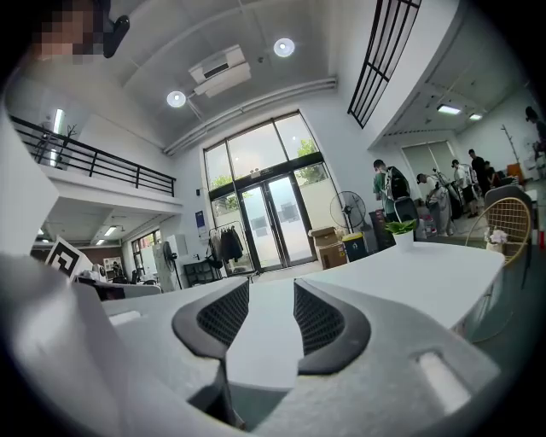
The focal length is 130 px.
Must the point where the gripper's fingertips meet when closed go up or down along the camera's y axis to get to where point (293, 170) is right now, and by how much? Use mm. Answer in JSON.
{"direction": "up", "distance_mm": 1234}

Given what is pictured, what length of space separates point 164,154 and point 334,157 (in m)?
5.314

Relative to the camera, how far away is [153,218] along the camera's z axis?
12.217 ft

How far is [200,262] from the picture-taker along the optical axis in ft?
10.135

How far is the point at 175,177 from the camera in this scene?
3.788 metres

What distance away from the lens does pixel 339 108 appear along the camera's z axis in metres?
2.778

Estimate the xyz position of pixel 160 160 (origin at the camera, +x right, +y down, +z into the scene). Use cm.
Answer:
(-360.2, -184.0, 331.2)

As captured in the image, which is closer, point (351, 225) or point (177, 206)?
point (351, 225)

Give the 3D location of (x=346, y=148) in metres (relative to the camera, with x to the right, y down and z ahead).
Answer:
(1.887, -1.664, 2.687)

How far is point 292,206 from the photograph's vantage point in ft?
10.547

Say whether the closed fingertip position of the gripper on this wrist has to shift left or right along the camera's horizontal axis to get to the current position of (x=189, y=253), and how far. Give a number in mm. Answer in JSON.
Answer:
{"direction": "left", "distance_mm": 2364}

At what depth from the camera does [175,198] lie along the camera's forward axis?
11.262 ft

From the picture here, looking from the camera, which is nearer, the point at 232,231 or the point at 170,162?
the point at 232,231

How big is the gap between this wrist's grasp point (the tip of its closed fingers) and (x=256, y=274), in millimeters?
3397

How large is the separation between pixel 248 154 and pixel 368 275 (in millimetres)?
3935

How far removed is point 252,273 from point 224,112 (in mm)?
4525

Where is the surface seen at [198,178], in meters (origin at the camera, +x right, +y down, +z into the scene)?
(-2.163, -1.117, 3.536)

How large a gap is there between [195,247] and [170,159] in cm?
330.5

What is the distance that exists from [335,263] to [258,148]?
356.1 centimetres

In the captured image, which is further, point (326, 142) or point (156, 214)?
point (156, 214)

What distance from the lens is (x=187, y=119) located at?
11.341 feet

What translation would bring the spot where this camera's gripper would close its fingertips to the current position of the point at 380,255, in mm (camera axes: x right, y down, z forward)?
(583, 156, 433)

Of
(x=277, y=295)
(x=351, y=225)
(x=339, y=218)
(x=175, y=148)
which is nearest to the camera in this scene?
(x=277, y=295)

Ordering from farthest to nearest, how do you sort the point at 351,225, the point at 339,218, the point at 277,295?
1. the point at 339,218
2. the point at 351,225
3. the point at 277,295

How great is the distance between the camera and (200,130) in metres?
3.319

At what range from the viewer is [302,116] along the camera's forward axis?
3244mm

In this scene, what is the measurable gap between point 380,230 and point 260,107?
4.420 metres
